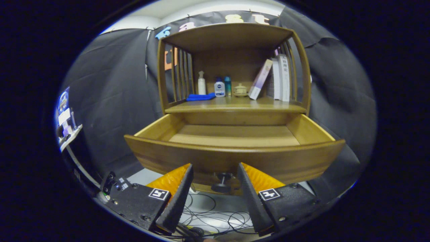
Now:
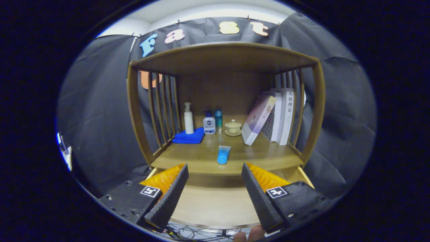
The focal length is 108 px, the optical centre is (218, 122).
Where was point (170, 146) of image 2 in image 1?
[185, 102]
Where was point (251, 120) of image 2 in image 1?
[255, 81]
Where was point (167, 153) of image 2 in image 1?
[181, 104]
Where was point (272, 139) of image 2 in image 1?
[276, 97]
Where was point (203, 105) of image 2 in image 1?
[215, 74]
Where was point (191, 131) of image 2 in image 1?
[204, 93]
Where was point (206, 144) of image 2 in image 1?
[216, 100]
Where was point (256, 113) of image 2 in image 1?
[258, 75]
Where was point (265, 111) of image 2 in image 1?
[264, 70]
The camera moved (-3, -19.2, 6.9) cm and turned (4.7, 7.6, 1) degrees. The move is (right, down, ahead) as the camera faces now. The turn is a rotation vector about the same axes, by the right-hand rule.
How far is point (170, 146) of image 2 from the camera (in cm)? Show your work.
Match in image 1: (185, 102)
Lens distortion: too large to triangulate
Estimated depth ≈ 44.2 cm
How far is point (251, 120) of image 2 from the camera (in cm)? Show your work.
Match in image 1: (255, 81)
Lens distortion: too large to triangulate
Estimated depth ≈ 48.7 cm
